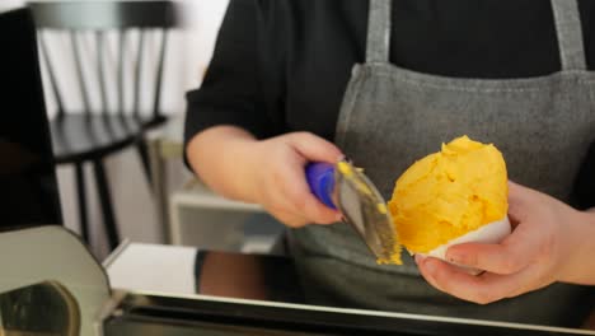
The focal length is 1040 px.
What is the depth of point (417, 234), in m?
0.873
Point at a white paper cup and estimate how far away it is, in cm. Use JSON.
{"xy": [474, 237], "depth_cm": 86.0}
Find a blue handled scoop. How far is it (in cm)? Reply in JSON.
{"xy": [356, 205], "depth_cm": 78.1}
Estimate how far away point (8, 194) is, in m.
1.016
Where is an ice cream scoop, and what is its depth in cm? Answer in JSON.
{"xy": [451, 199], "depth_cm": 85.8}
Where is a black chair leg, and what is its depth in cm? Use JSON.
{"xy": [106, 204], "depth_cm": 288.2}
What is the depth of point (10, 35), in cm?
97.4
